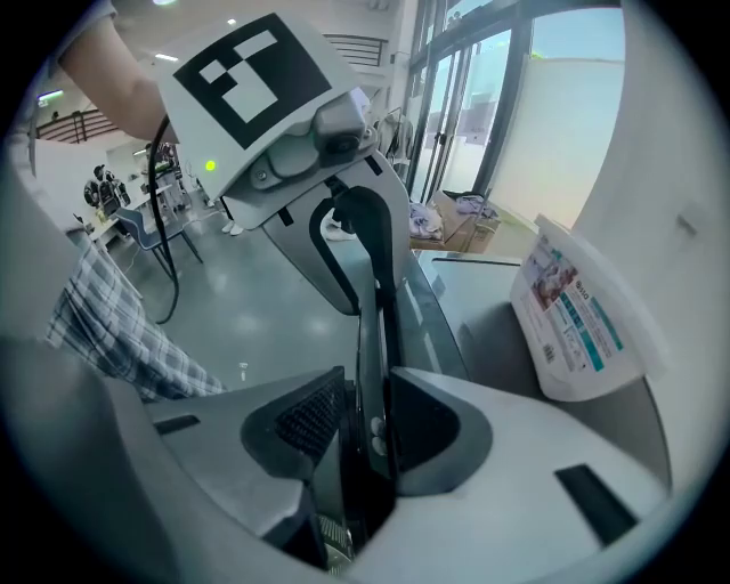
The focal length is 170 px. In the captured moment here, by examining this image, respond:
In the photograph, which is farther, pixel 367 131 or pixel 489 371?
pixel 489 371

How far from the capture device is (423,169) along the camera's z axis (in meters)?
2.083

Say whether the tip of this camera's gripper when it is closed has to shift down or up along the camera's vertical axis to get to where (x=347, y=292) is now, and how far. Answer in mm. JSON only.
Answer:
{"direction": "up", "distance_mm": 48}

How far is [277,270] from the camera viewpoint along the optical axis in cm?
136.1

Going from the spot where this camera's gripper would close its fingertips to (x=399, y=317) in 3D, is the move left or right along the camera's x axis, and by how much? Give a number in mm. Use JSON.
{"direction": "right", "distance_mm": 32}

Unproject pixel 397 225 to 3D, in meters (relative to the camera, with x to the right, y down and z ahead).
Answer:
(0.021, -0.046, 0.125)

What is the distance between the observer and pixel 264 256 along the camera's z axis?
1480 millimetres

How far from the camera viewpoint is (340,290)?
12.8 cm

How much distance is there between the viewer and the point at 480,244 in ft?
3.115

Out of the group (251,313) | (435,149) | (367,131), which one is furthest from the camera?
(435,149)

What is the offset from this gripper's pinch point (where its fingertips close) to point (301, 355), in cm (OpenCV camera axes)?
(-39.0, 35.1, 81.7)

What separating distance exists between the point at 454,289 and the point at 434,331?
6.7cm

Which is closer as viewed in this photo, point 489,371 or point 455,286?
point 489,371

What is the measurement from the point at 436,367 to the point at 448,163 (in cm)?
223.2

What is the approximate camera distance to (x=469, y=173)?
1.317 metres

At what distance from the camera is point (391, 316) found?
142 mm

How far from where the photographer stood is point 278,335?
0.984m

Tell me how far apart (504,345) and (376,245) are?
146mm

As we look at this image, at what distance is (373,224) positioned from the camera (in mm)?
133

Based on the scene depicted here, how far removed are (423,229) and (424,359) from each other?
97.0cm

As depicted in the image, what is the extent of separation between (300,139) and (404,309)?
0.466ft

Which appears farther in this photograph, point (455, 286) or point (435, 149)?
point (435, 149)

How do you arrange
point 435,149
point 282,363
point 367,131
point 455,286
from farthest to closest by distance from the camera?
point 435,149 > point 282,363 > point 455,286 > point 367,131

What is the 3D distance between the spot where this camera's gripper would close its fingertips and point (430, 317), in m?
0.076

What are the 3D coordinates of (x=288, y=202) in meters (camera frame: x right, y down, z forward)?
(-0.050, -0.052, 0.093)

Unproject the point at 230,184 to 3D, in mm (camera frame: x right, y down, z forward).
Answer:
(-72, -53, 67)

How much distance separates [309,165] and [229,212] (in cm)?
5.6
